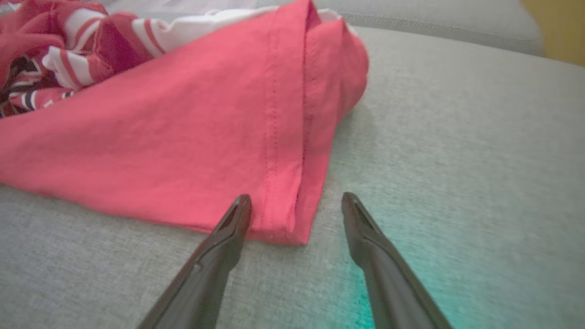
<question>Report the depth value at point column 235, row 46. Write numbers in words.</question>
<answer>eleven centimetres</answer>
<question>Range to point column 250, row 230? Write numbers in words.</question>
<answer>ten centimetres</answer>
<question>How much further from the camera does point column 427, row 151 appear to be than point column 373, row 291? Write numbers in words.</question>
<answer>six centimetres</answer>
